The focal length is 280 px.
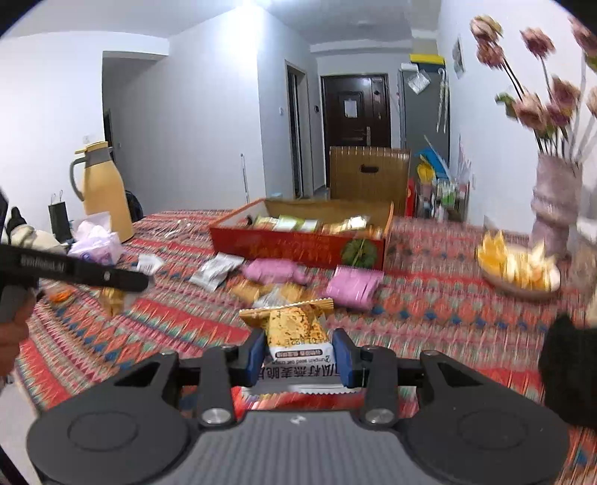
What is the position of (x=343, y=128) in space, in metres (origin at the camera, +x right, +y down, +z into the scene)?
(0.754, -2.472, 4.386)

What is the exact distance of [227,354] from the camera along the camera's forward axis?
0.315 feet

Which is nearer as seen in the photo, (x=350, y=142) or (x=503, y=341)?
(x=503, y=341)

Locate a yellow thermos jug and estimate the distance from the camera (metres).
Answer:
[100, 187], 0.600 metres

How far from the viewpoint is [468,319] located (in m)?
0.313

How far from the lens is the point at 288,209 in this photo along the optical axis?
0.678m

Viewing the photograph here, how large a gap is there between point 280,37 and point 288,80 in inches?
27.17

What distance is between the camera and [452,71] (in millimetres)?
1821

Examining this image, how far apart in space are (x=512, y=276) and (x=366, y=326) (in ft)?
0.828

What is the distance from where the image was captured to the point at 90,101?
71.94 inches

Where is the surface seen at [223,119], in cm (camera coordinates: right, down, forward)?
(-87.4, -170.2, 274.6)

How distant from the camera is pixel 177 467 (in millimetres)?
38

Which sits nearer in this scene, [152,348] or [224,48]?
[152,348]

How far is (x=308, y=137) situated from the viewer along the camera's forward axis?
4.049 meters

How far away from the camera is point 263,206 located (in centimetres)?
68.7

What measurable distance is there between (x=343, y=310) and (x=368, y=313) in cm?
3.3

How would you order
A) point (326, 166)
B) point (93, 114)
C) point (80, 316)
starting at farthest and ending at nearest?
1. point (326, 166)
2. point (93, 114)
3. point (80, 316)

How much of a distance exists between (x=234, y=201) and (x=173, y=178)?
1036 mm
